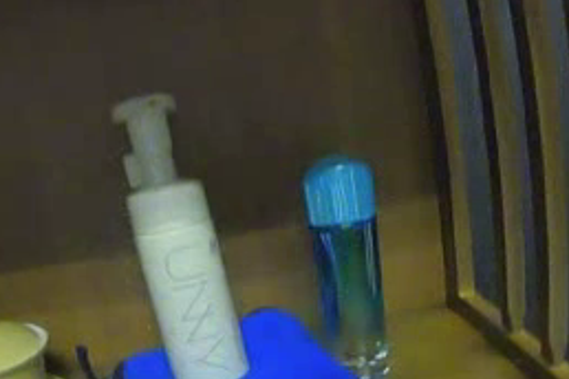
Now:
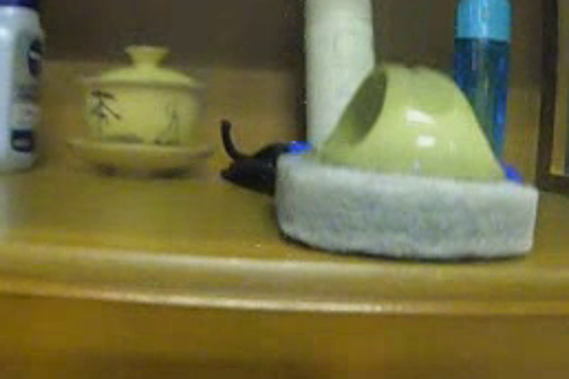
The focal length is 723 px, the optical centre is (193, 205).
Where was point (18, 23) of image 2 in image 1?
out of view
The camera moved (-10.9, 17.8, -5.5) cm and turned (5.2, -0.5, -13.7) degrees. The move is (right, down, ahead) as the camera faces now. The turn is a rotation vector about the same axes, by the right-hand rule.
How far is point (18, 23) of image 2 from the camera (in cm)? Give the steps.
Same point in image 1: out of view, so can't triangulate
Depth by eye ~ 38.4 cm
